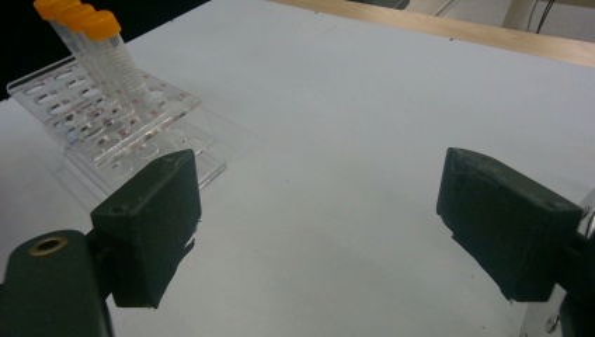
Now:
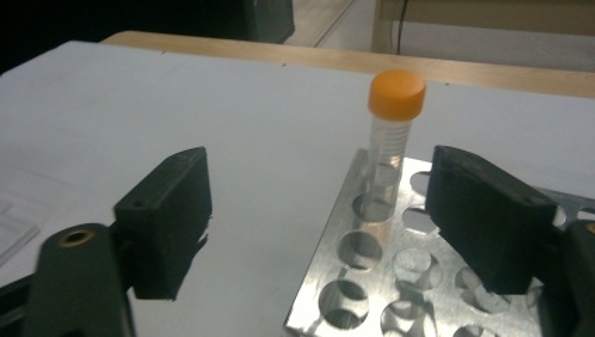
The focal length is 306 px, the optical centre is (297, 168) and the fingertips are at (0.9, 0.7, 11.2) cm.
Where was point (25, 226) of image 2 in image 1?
[217, 162]
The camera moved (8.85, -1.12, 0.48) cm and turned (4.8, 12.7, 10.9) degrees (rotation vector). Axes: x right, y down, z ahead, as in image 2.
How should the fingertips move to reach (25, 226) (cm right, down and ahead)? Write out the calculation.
Same point in image 1: (217, 162)
Lens distortion: small
Without the rotation = (217, 162) rotated by (-4.8, -12.7, -10.9) degrees = (142, 212)
Disparity in x = 142 - 25 = 117 px
Pixels from centre = 142 - 297 = -155 px
Depth = (focal length × move right - pixels from centre × move ahead) / disparity = (306 × 8.85 - (-155) × 0.48) / 117 = (2708.1 - (-74.4)) / 117 = 2782.5 / 117 = 23.8 cm
Right of the camera ≈ -21.3 cm
Down from the camera ≈ 4.6 cm
From the fingertips = (right, down, depth) - fingertips = (-21.3, 4.6, 23.8) - (0.9, 0.7, 11.2) = (-22.2, 3.9, 12.6) cm
Would the fingertips close on that exact spot? no
